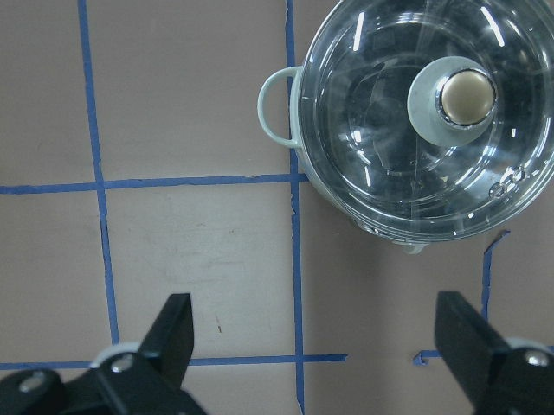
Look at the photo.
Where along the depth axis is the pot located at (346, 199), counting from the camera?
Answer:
36.0cm
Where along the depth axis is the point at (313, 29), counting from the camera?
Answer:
46.4cm
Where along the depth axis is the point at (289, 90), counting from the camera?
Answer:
47.3cm
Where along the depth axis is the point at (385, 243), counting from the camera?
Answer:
50.2cm
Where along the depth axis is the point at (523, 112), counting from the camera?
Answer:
37.0cm
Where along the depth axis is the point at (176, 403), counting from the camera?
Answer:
7.8cm
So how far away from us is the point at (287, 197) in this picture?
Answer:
49.3cm
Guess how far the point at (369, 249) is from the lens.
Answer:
50.3cm
